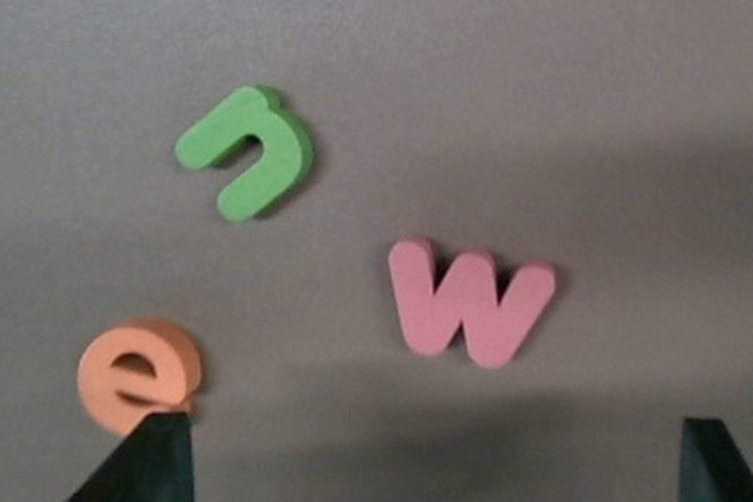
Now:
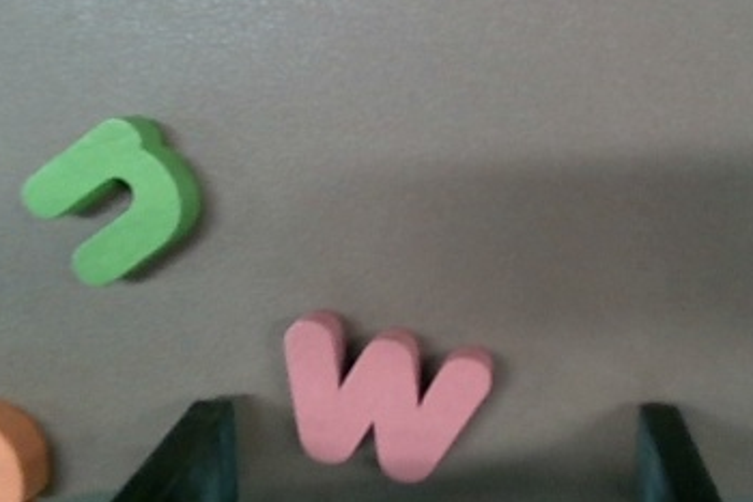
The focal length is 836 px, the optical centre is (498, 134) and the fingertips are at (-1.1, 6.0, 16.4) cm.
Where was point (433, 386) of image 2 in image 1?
[509, 290]
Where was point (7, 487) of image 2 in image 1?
[173, 384]
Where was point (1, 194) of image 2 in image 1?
[154, 153]
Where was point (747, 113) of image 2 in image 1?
out of view
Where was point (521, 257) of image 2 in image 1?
[575, 187]
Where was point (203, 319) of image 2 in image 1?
[320, 246]
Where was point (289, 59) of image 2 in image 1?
[380, 33]
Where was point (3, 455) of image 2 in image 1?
[169, 359]
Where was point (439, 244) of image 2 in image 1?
[508, 178]
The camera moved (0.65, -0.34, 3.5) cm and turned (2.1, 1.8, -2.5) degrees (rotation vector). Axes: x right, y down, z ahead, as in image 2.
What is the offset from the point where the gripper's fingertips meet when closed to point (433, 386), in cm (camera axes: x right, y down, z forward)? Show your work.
Match in image 1: (509, 290)
Lens distortion: small
With the camera's turn undone = (509, 290) rotated by (-2.1, -1.8, 2.5) degrees = (475, 322)
Disparity in y = 322 - 386 = -64 px
Pixels from centre = 322 - 134 = 188 px
Depth = (focal length * move down - pixels from centre * move ahead) / disparity = (836 * (-0.34) - 188 * 3.5) / (-64) = (-284.24 - 658) / (-64) = -942.24 / (-64) = 14.7 cm
Right of the camera = (x - centre x) * depth / focal length = (433 - 498) * 14.7 / 836 = -1.1 cm
Down from the camera = (y - centre y) * depth / focal length = (386 - 134) * 14.7 / 836 = 4.4 cm
Offset = (right, down, depth) - fingertips = (-1.1, 4.4, 14.7) - (-1.1, 6.0, 16.4) = (0.0, -1.6, -1.7) cm
Between the fingers? maybe
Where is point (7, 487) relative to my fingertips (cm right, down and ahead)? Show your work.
Match in image 1: (173, 384)
Lens distortion: small
With the camera's turn undone = (173, 384) rotated by (-2.1, -1.8, 2.5) degrees = (127, 406)
Disparity in x = 127 - 7 = 120 px
Pixels from centre = 127 - 498 = -371 px
Depth = (focal length * move right - pixels from centre * move ahead) / disparity = (836 * 0.65 - (-371) * 3.5) / 120 = (543.4 - (-1298.5)) / 120 = 1841.9 / 120 = 15.3 cm
Right of the camera = (x - centre x) * depth / focal length = (7 - 498) * 15.3 / 836 = -9.0 cm
Down from the camera = (y - centre y) * depth / focal length = (487 - 134) * 15.3 / 836 = 6.5 cm
Offset = (right, down, depth) - fingertips = (-9.0, 6.5, 15.3) - (-1.1, 6.0, 16.4) = (-7.9, 0.5, -1.1) cm
Between the fingers? no
